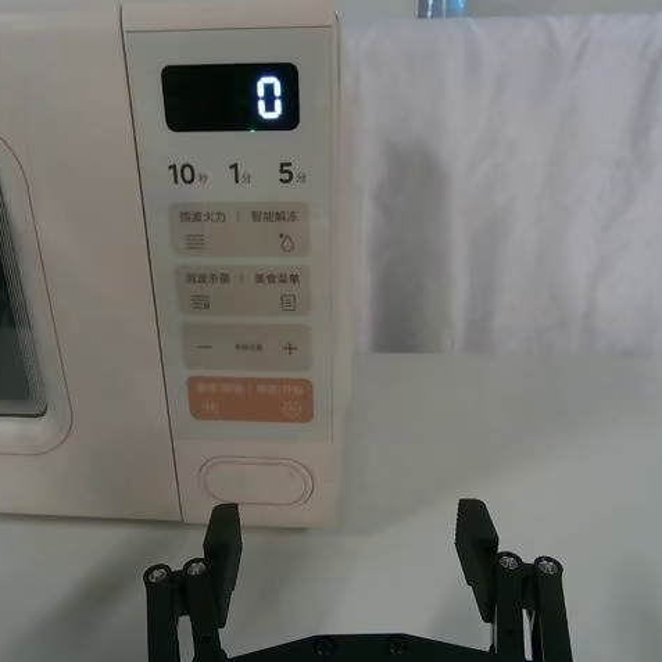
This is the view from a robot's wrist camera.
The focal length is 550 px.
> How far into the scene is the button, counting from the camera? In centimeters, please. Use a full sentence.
From the viewpoint of this photo, the button is 27.5 centimeters away.
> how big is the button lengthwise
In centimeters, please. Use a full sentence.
The longest measurement of the button is around 5.8 centimeters.
